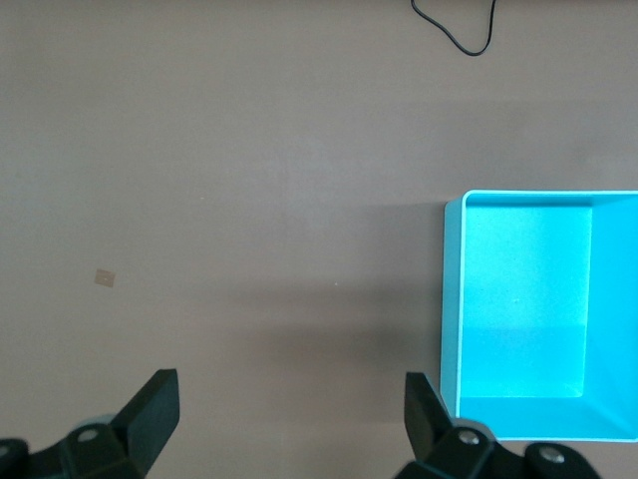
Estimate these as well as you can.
the empty bin located at (451,298) sideways correction: 19.2 centimeters to the right
forward reach from fingertips to the empty bin located at (451,298): 35.7 centimeters
